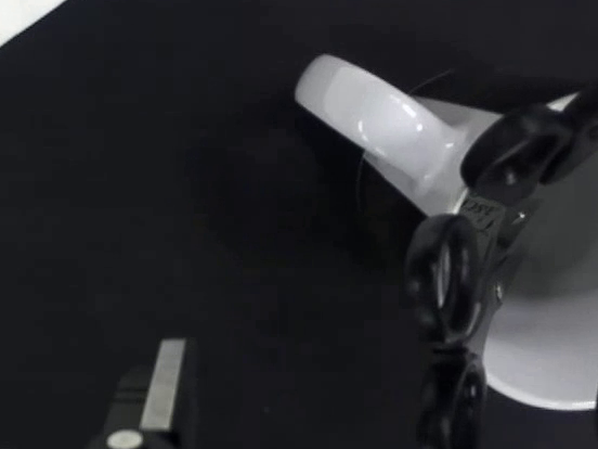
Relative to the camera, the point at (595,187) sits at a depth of 264 mm.
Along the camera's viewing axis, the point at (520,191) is 182 mm out.
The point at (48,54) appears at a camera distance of 262 mm.
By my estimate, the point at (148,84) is 270 mm from the camera.
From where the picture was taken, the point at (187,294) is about 291 mm away.
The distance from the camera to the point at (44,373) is 291 mm.
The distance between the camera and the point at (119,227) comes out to 281 mm.
